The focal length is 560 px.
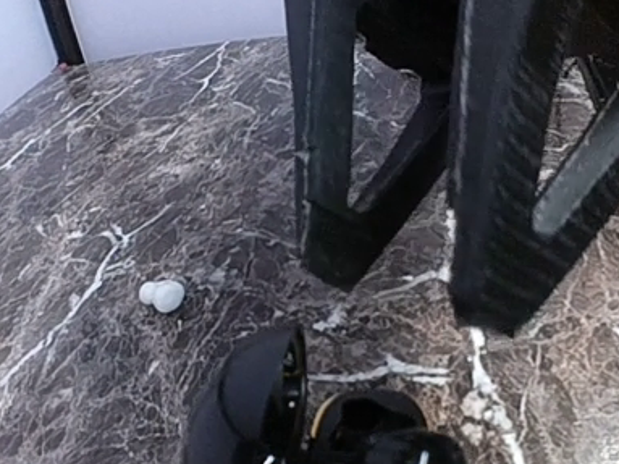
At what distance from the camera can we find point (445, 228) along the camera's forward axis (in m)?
0.319

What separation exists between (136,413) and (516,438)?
0.175 metres

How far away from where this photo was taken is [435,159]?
14.3cm

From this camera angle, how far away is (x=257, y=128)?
1.511 ft

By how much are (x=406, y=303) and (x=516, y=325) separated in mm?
210

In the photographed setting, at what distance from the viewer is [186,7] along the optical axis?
74.6cm

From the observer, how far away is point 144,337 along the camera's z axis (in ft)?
0.955

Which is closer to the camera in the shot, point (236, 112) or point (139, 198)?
point (139, 198)

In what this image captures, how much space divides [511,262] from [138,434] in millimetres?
222

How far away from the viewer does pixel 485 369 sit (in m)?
0.236

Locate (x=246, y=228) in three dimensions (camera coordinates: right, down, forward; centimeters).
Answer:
(-4.0, -0.2, 35.3)

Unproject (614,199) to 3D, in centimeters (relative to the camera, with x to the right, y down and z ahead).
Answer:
(4.7, -0.5, 7.6)

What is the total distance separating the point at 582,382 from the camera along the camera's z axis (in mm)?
218

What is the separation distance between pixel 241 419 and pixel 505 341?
0.197 m

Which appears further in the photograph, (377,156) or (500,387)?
(377,156)

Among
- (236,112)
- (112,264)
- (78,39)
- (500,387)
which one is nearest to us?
(500,387)

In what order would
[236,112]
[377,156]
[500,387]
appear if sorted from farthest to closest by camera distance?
1. [236,112]
2. [377,156]
3. [500,387]

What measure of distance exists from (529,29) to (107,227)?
367 millimetres

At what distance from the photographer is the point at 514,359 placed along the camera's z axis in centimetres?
23.6

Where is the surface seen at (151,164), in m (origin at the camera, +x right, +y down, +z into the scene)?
(-0.132, -0.056, 0.447)

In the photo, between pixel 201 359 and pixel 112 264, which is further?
pixel 112 264

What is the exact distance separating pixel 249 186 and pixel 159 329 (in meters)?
0.135

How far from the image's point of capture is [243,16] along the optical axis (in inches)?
28.98
